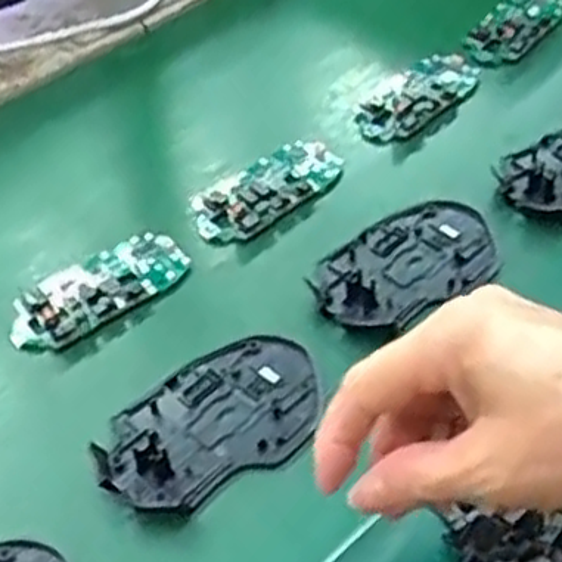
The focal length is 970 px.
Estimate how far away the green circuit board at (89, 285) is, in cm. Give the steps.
Endpoints: (9, 338), (178, 244)
Physical size ≈ 10.4 cm
Apparent size = √((178 − 9)² + (338 − 244)²) = 193 px
Depth = focal length × physical size ÷ apparent size = 970 × 10.4 ÷ 193 = 52.3 cm
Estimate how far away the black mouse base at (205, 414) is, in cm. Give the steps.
Endpoints: (99, 485), (314, 368)
Physical size ≈ 11.5 cm
Apparent size = √((314 − 99)² + (485 − 368)²) = 245 px
Depth = focal length × physical size ÷ apparent size = 970 × 11.5 ÷ 245 = 45.5 cm
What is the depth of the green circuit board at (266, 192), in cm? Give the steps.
Endpoints: (197, 233), (333, 153)
Physical size ≈ 9.4 cm
Apparent size = √((333 − 197)² + (233 − 153)²) = 158 px
Depth = focal length × physical size ÷ apparent size = 970 × 9.4 ÷ 158 = 57.7 cm
